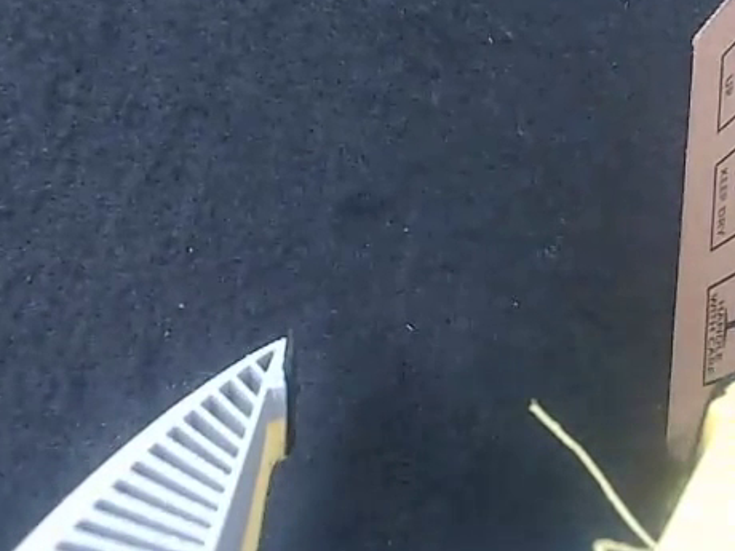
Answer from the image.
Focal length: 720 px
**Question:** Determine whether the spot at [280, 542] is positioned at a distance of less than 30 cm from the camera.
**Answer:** Yes.

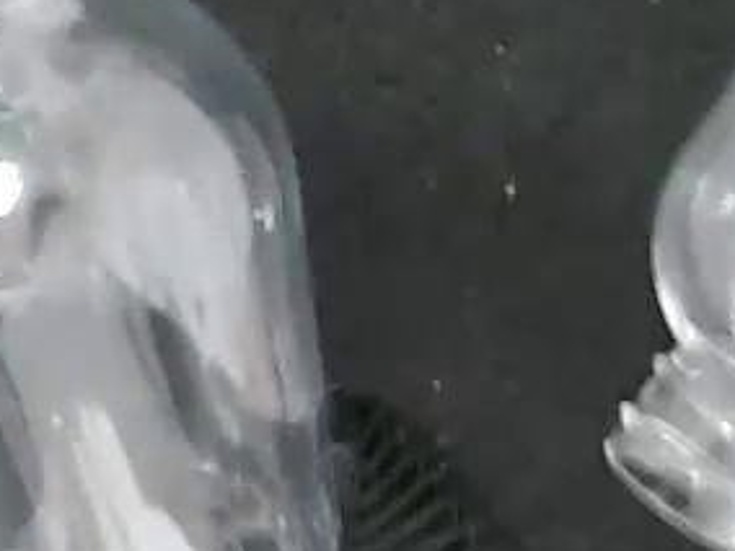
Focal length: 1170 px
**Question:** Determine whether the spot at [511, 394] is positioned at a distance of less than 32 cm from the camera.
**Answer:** Yes.

